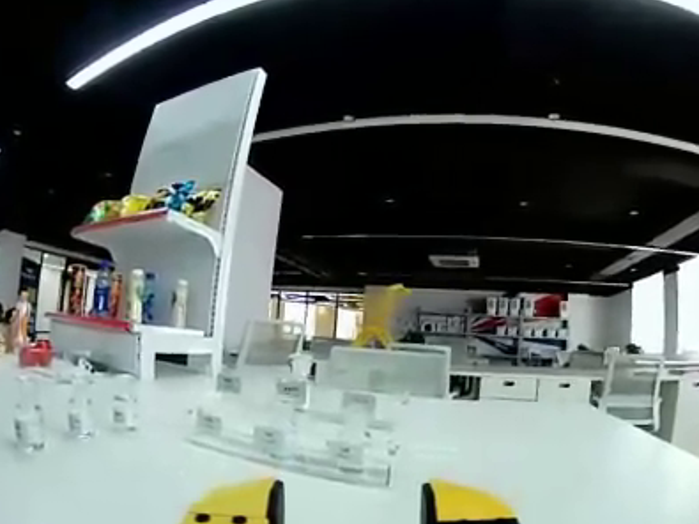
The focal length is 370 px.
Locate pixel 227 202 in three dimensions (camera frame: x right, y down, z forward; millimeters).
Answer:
(-474, -239, 1394)

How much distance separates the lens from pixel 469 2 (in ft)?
6.29

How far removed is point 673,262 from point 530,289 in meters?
2.79

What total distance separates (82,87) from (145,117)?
1.17 m

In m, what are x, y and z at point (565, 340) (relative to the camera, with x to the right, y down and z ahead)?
(3.376, 1.151, 5.034)

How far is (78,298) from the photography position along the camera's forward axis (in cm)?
125.8

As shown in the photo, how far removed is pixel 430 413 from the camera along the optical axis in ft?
3.05

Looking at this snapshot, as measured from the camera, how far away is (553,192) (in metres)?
3.86

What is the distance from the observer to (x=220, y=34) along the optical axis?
2353 mm

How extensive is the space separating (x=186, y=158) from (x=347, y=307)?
4214mm

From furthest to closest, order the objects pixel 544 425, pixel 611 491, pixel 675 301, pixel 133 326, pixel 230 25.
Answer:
pixel 675 301
pixel 230 25
pixel 133 326
pixel 544 425
pixel 611 491

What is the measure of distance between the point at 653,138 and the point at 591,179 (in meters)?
1.14

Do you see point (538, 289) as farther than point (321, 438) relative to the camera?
Yes

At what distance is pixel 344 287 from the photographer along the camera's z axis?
5.66 m

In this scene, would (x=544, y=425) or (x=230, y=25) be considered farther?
(x=230, y=25)

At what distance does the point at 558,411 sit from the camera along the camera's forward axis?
0.94 metres

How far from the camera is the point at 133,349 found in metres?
0.97

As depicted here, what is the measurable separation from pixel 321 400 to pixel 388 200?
439.5cm

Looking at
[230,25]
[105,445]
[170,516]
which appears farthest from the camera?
[230,25]

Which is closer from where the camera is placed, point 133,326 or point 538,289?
point 133,326

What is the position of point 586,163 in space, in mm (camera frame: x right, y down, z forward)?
(2418, -1085, 3201)

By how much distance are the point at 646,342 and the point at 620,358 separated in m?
4.12

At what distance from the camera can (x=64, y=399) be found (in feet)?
1.91
